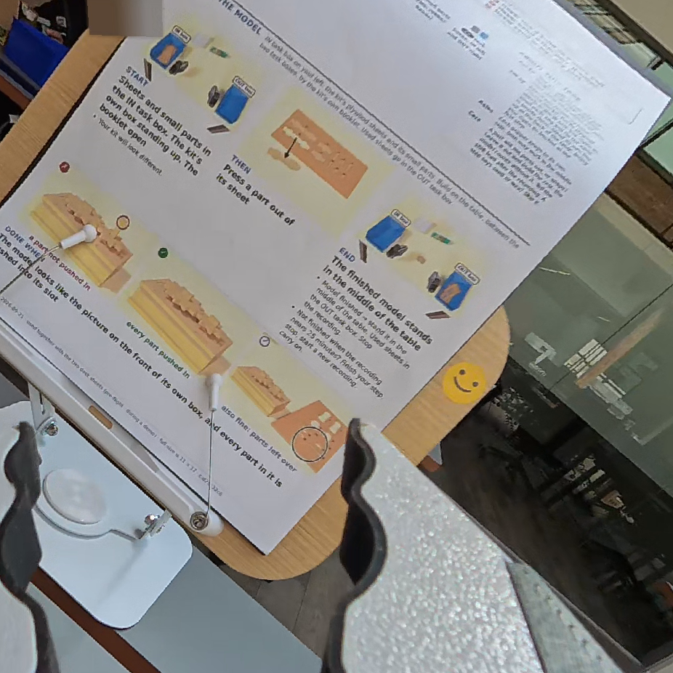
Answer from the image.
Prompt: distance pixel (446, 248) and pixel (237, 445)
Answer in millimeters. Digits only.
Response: 171

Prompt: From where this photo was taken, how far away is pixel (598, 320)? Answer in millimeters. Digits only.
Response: 4039

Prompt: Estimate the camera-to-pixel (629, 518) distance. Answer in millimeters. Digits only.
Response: 4491

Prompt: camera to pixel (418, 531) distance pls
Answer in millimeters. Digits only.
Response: 97

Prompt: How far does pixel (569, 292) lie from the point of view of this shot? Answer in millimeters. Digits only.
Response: 4040

